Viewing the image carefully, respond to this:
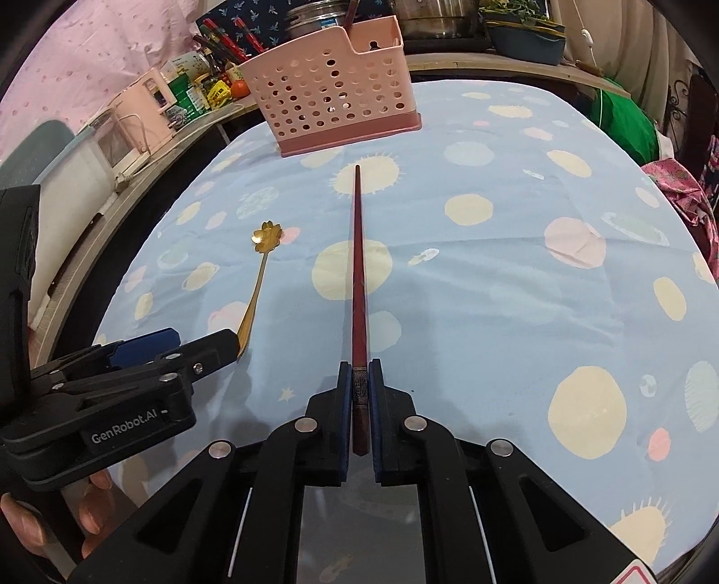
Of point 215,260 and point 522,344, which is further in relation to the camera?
point 215,260

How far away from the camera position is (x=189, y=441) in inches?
5.40

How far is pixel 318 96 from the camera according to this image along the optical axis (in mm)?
247

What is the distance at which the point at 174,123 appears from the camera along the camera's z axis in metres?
0.547

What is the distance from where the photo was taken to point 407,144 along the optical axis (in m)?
0.252

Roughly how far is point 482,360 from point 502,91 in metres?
0.468

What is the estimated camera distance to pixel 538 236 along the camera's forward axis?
0.151 m

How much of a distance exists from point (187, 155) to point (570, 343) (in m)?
0.794

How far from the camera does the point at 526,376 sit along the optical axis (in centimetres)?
11.2

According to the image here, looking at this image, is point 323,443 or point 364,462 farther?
point 364,462

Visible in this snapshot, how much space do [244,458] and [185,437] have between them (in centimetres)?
11.6

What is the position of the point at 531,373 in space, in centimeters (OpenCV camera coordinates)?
(8.1, 3.4, 11.2)

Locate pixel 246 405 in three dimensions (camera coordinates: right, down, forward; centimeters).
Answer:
(-6.6, 6.0, 14.3)

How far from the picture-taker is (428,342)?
13.7cm

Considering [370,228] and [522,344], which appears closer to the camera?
[522,344]

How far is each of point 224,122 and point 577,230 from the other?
81.4 centimetres

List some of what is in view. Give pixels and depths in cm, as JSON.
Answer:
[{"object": "dark red chopstick", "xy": [358, 270], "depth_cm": 16.7}, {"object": "pink perforated utensil holder", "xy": [333, 99], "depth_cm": 24.9}, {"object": "spoon", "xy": [259, 274], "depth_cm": 20.2}]

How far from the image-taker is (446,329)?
13.8cm
